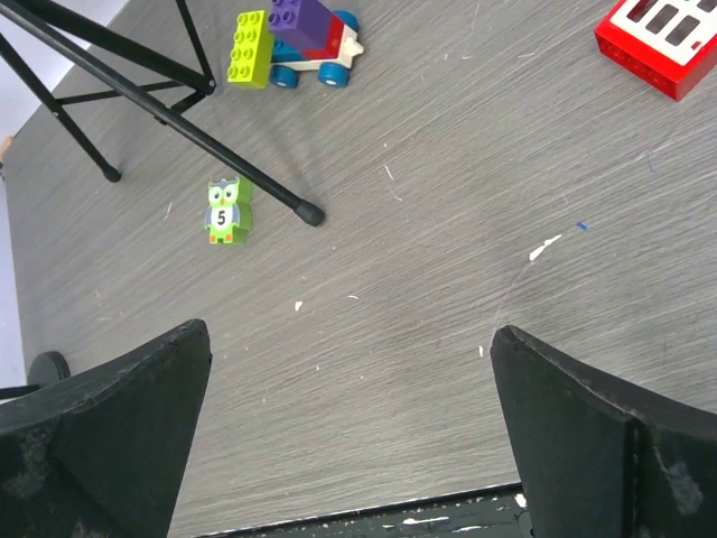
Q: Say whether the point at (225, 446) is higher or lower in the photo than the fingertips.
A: The point at (225, 446) is lower in the photo.
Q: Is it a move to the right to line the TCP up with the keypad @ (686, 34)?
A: yes
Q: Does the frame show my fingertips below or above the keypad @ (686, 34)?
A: In the frame, the fingertips are below the keypad @ (686, 34).
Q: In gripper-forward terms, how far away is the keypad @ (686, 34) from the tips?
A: About 201 mm, forward only.
